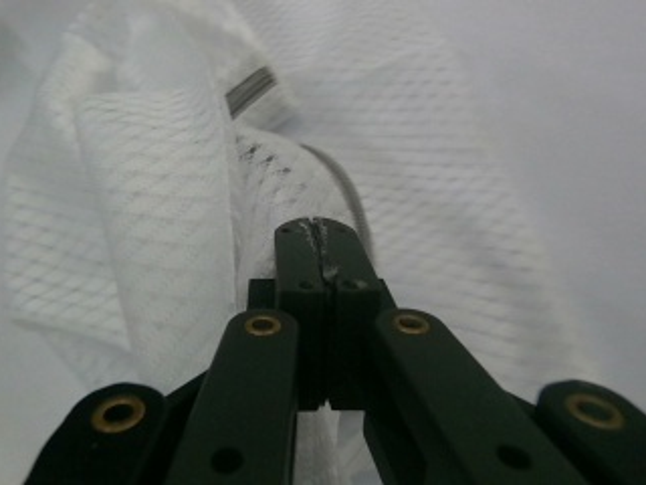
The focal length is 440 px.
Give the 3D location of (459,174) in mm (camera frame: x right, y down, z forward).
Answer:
(53, -26, 175)

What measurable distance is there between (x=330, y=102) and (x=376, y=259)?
0.080m

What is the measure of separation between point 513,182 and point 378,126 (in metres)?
0.059

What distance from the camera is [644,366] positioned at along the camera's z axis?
0.134m

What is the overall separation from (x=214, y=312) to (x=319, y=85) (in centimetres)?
12.4

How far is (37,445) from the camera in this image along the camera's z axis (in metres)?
0.168

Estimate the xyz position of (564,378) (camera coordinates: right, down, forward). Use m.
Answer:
(0.072, 0.041, 0.138)

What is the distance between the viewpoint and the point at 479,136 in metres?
0.180

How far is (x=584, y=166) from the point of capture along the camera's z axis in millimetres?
165

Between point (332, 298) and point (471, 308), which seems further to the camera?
point (471, 308)

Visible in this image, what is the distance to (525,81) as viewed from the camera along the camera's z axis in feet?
0.611

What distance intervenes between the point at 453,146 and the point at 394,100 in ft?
0.112

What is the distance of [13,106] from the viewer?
279 millimetres

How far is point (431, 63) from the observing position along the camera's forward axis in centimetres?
19.8

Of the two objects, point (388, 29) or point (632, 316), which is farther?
point (388, 29)

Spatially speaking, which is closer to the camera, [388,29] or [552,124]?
[552,124]

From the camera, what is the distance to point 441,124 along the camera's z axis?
0.611 feet

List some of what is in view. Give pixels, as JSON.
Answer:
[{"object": "grey cord", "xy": [344, 186]}, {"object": "mesh", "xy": [140, 203]}]
